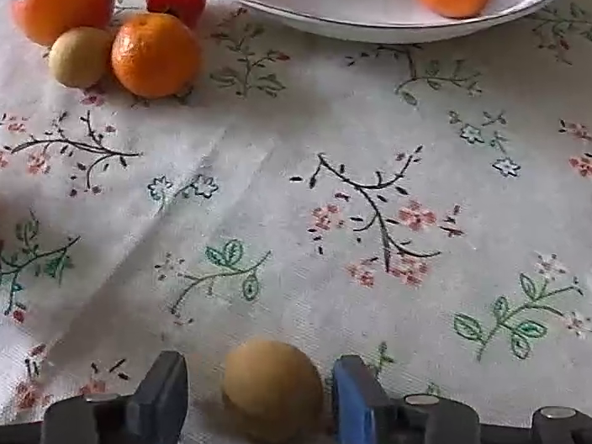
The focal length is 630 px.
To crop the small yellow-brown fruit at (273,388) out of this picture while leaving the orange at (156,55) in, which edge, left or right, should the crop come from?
right
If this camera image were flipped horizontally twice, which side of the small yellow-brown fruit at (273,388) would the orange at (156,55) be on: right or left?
left
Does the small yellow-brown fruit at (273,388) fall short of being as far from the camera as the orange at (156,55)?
yes
